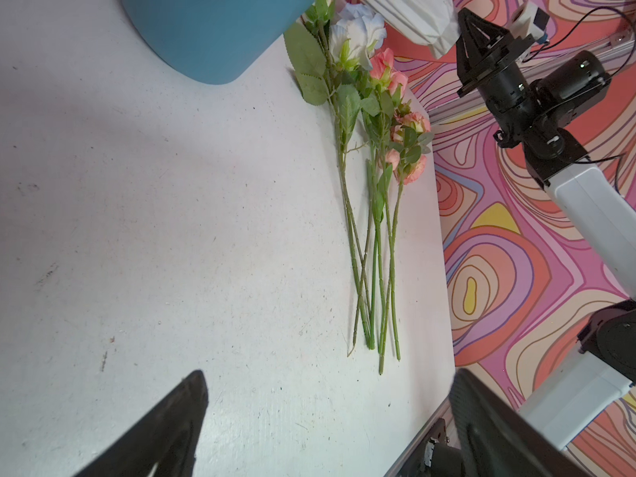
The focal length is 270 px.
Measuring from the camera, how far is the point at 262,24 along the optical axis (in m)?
0.179

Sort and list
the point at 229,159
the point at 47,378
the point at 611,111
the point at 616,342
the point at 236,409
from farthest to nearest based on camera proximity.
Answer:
1. the point at 611,111
2. the point at 616,342
3. the point at 229,159
4. the point at 236,409
5. the point at 47,378

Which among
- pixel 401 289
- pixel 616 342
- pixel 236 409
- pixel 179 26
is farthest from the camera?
pixel 401 289

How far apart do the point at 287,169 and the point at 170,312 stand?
174mm

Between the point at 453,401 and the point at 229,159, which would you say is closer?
the point at 453,401

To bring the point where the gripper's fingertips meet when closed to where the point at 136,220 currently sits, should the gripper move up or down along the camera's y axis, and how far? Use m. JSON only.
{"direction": "up", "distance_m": 0.061}

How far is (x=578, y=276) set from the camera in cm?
56.9

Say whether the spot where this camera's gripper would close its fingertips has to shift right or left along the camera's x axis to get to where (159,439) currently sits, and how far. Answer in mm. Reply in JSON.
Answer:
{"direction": "left", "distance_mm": 45}

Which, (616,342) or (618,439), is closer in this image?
(616,342)

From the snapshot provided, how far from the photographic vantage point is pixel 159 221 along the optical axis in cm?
19.2

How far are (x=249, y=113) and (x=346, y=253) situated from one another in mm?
201

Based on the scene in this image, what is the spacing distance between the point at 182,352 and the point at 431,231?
0.603 metres

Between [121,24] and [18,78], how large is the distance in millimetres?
75

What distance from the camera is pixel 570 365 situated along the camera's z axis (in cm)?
34.9

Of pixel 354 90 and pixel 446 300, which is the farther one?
pixel 446 300

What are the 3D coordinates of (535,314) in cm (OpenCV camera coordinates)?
(51.5, 16.8, 61.1)

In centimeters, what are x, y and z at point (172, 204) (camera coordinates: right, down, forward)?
(-10.7, -2.4, 20.1)

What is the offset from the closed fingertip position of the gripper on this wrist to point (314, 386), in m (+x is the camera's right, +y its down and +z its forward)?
(-0.007, 0.099, 0.191)

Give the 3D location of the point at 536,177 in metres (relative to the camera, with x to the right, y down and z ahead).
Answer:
(0.343, -0.090, 0.403)

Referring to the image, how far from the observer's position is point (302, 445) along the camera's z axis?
265 millimetres

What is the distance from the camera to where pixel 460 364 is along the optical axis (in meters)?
0.707

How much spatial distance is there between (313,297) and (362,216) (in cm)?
16.2

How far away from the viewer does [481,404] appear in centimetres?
7.6

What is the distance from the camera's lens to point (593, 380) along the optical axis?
332 millimetres

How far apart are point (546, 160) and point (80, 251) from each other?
0.539 metres

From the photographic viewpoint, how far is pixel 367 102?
0.406 m

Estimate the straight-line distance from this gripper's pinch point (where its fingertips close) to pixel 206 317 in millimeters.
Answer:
145
